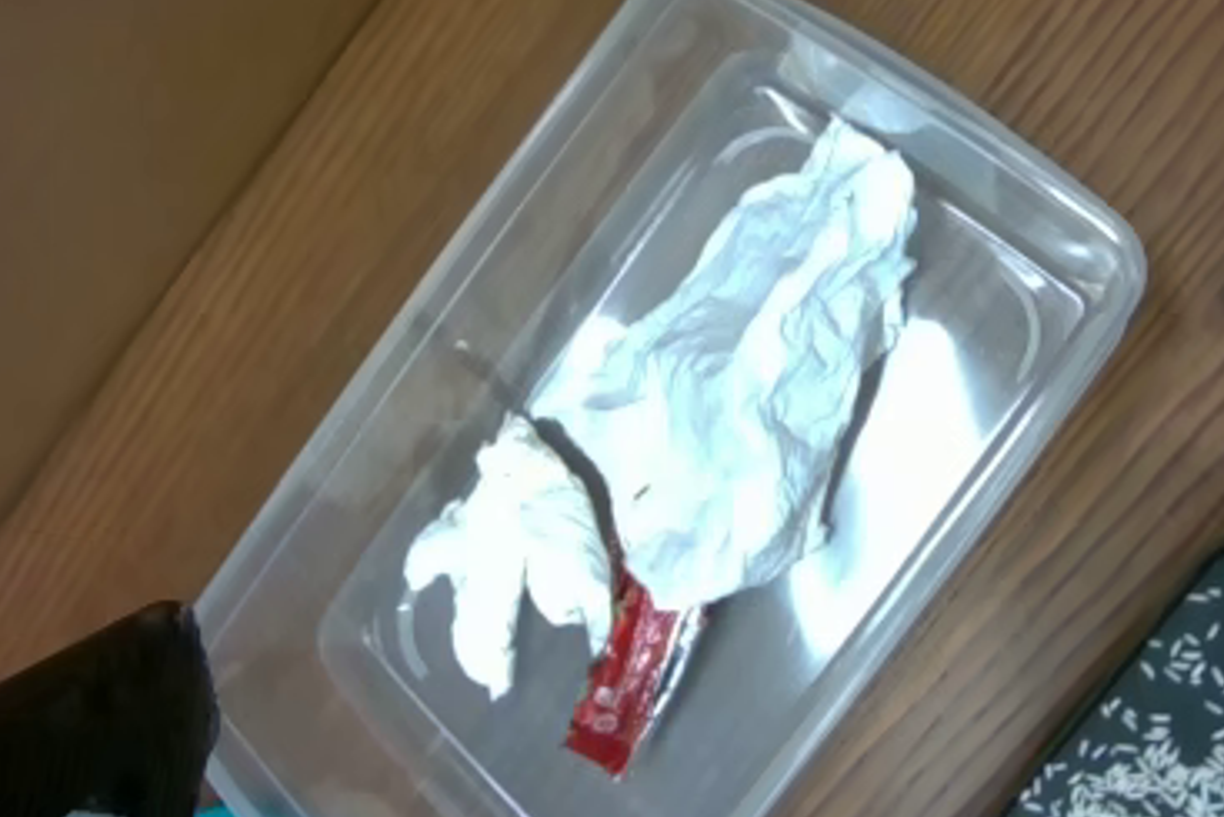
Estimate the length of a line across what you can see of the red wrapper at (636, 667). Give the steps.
Actual size ≈ 5.6 cm
Edge pixels: (600, 763), (658, 610)
Size in the image = √((658 − 600)² + (763 − 610)²) = 164 px
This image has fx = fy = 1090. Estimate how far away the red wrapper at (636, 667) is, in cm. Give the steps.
Distance = focal length × actual size ÷ size in the image = 1090 × 5.6 ÷ 164 = 37.2 cm
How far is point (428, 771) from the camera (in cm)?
44.0
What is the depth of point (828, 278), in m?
0.386
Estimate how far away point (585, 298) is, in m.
0.453
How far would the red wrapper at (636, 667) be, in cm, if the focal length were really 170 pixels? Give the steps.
Distance = focal length × actual size ÷ size in the image = 170 × 5.6 ÷ 164 = 5.8 cm
